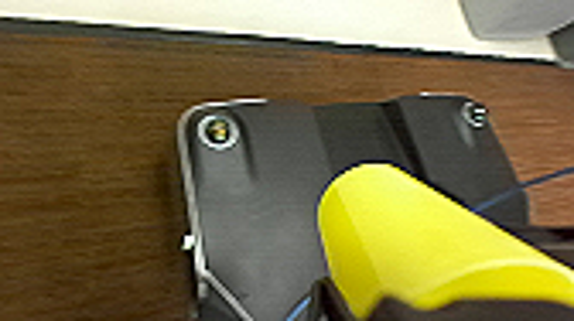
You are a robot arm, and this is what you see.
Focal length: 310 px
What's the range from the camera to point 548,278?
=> 103 millimeters
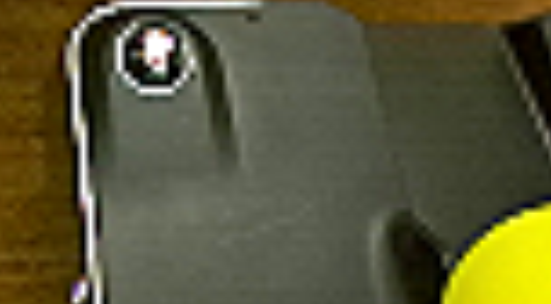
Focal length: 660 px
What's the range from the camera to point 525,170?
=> 582 millimeters
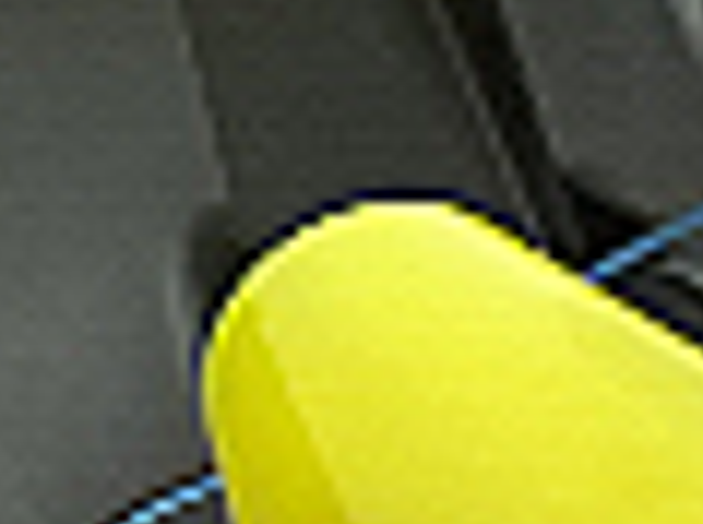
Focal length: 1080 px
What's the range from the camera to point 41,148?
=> 459 millimeters
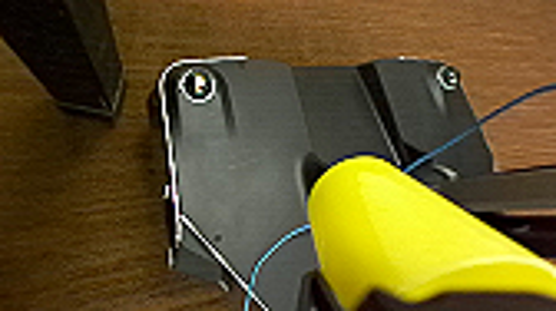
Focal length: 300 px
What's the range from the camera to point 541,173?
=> 243 millimeters
